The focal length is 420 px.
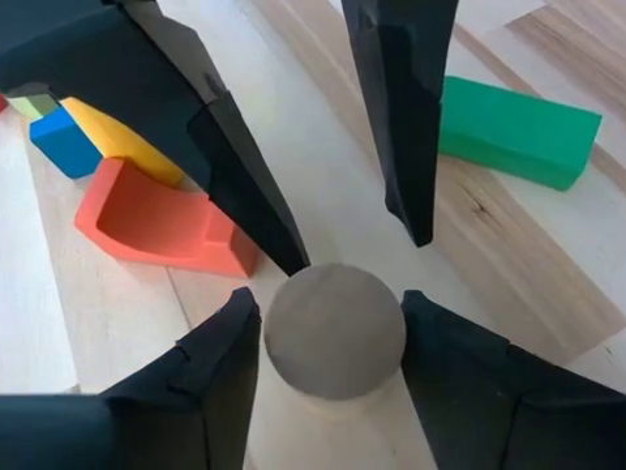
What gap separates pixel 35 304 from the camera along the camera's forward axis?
0.528 feet

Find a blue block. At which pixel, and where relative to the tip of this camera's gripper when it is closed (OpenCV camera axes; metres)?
(65, 141), offset (-0.107, -0.059, 0.060)

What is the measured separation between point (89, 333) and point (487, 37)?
0.22 metres

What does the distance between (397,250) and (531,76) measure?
10.7 cm

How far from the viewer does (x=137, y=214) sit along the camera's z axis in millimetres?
155

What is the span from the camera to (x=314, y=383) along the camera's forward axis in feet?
0.28

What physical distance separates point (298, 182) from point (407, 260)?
5.6 cm

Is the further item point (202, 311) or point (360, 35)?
point (202, 311)

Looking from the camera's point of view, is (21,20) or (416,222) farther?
(416,222)

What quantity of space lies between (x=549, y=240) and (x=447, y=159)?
49 millimetres

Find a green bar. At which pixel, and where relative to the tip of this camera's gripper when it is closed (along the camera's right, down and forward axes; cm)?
(514, 129), offset (7.3, -6.0, 5.4)

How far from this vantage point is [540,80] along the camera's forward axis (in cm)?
19.3

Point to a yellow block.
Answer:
[128,141]

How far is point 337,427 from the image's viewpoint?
0.13m

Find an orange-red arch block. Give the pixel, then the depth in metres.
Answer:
[159,226], 0.157 metres

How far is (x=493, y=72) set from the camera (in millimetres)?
198

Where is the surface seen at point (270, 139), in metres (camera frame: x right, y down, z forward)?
(-0.019, -0.043, 0.190)

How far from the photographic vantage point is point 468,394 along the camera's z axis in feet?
0.24

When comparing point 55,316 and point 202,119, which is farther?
point 55,316

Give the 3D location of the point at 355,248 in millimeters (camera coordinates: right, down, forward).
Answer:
(16, 5, 162)

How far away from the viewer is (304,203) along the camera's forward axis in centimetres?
17.3
